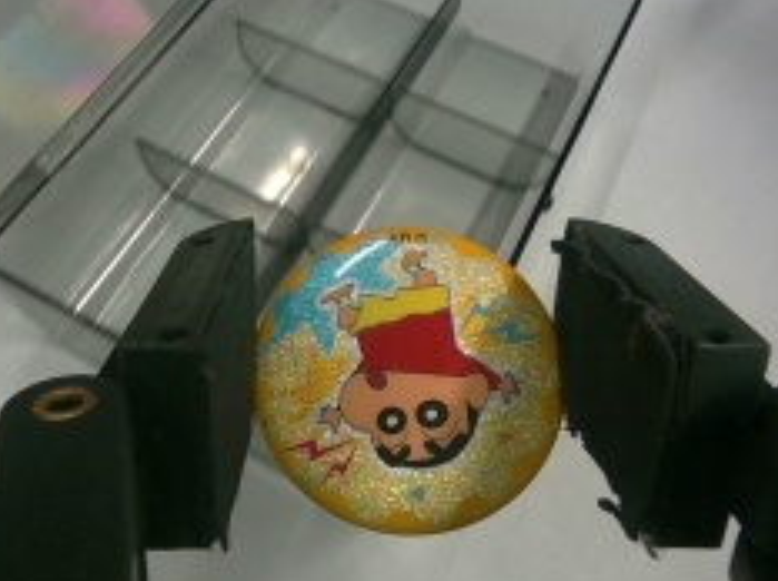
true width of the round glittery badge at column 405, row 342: 0.037 m
